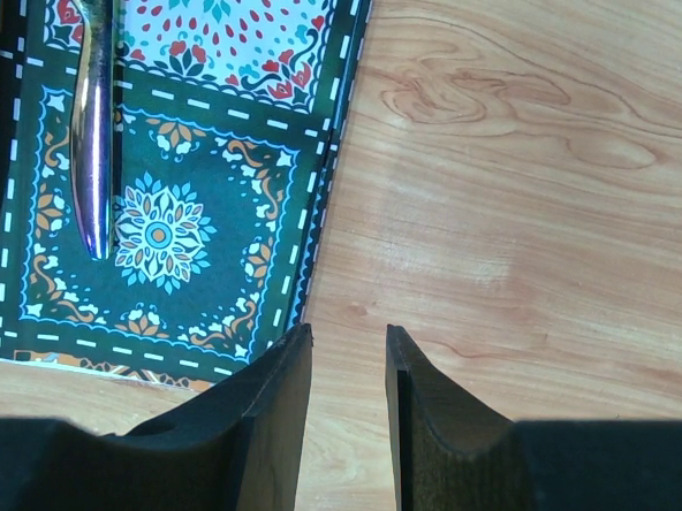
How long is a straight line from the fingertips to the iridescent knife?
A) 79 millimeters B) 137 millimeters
B

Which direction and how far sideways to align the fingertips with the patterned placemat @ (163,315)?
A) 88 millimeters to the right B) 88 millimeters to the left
B

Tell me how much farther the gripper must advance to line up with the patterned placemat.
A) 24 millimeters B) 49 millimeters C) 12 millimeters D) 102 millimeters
B

